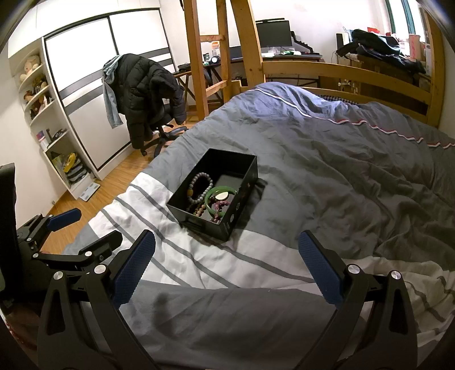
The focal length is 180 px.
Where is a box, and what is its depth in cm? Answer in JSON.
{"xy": [234, 170], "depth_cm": 42.0}
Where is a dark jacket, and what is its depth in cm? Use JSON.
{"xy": [141, 84], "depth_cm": 107.2}
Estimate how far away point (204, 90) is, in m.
0.702
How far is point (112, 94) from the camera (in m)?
1.079
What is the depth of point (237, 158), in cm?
39.0
